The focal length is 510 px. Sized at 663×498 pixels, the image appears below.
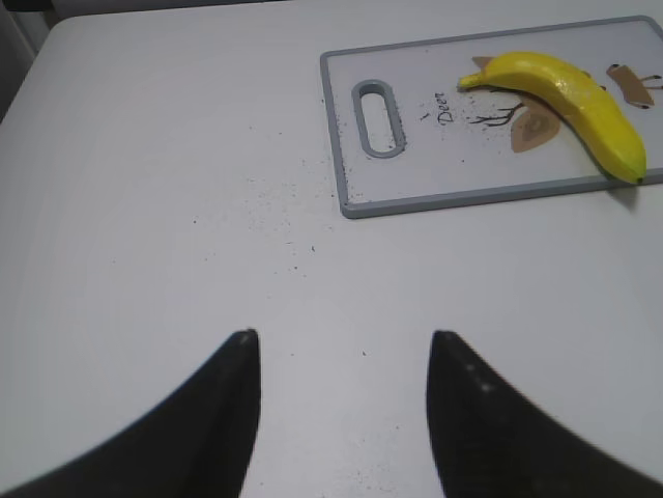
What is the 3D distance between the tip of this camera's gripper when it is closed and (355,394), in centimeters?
23.0

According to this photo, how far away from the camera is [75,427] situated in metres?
0.336

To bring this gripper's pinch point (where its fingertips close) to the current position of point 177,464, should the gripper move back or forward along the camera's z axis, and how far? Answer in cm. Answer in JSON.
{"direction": "back", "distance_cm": 5.3}

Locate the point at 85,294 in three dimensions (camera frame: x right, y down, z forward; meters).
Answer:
(-0.193, 0.047, 0.396)

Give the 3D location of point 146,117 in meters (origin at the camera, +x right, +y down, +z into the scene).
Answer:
(-0.189, -0.116, 0.514)

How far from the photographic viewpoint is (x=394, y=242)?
408 mm

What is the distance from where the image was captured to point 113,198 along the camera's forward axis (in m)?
0.453

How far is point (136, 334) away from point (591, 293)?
1.089ft

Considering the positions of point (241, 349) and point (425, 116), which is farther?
point (425, 116)

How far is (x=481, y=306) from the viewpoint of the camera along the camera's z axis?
0.370 meters

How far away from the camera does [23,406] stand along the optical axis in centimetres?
34.7

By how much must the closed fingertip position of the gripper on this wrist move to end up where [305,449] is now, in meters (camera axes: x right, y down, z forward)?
(-0.021, 0.102, 0.199)

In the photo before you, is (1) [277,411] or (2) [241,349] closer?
(2) [241,349]

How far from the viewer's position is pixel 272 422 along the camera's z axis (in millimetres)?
330

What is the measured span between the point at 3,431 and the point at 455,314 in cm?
31.5

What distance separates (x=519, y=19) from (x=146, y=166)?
0.432 m

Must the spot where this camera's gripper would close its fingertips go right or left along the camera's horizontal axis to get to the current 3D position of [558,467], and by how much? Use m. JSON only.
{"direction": "right", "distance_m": 0.028}

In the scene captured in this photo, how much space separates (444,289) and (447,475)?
0.282 m

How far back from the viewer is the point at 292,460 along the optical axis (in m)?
0.316

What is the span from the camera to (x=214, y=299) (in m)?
0.386

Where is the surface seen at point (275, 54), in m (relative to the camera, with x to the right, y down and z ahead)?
(-0.066, -0.198, 0.564)

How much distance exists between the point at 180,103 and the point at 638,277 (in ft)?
1.447

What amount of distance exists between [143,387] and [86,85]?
0.359 meters

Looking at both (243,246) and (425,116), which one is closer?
(243,246)

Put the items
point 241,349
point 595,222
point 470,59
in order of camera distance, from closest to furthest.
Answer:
point 241,349, point 595,222, point 470,59

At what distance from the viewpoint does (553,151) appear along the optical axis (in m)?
0.448

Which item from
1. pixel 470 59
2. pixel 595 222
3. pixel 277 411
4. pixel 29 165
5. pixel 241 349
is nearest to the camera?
pixel 241 349
